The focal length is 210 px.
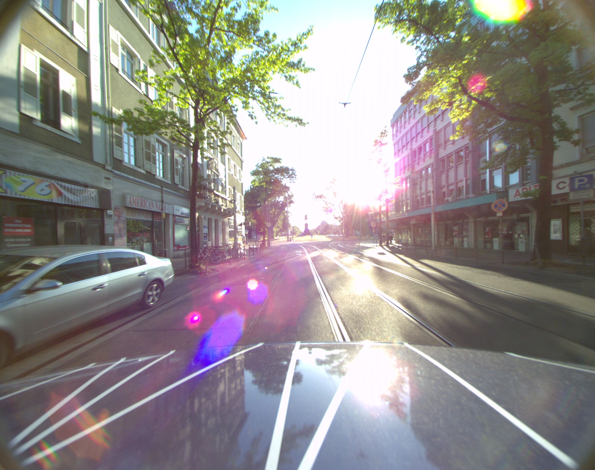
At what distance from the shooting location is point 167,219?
1364cm

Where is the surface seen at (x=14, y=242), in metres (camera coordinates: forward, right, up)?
(6.14, -8.36, -0.14)

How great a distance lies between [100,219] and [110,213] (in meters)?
0.54

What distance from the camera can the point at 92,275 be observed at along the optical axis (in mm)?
3696

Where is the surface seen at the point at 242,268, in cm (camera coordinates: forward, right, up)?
(1125, -305, -169)

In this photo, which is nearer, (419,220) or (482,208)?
(482,208)

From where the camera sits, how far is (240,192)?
30723mm

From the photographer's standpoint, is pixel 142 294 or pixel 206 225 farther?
pixel 206 225

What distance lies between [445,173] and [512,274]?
707 inches

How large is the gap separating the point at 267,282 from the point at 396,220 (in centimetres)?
2435

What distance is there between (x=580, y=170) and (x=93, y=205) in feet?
68.6

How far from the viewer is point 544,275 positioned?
23.1 ft

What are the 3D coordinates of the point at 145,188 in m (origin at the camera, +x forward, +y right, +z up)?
(11.60, -8.52, 2.70)

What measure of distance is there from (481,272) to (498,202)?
4.80 m

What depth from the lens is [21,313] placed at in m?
2.66

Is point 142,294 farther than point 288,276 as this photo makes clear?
No

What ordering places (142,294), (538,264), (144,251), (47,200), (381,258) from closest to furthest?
(142,294) < (47,200) < (538,264) < (381,258) < (144,251)

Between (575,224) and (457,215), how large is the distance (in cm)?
797

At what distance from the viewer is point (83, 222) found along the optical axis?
26.2ft

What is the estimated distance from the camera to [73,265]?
11.2 feet

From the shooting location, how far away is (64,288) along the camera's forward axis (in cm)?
442

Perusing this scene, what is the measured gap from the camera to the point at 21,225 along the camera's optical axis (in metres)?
6.30

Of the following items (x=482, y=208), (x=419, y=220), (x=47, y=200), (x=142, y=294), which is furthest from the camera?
(x=419, y=220)
